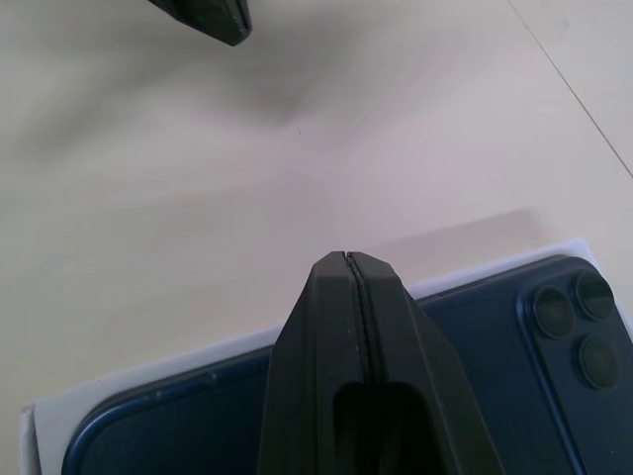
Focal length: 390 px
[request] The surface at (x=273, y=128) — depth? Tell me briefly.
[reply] About 141 mm.
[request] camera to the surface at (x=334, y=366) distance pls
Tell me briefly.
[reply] About 60 mm from the camera.
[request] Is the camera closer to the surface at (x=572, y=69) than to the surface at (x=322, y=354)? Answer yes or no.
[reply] no
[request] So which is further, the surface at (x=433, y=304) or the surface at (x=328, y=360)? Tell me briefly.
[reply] The surface at (x=433, y=304).
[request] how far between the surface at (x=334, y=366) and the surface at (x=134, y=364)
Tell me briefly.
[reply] About 70 mm, straight-line.
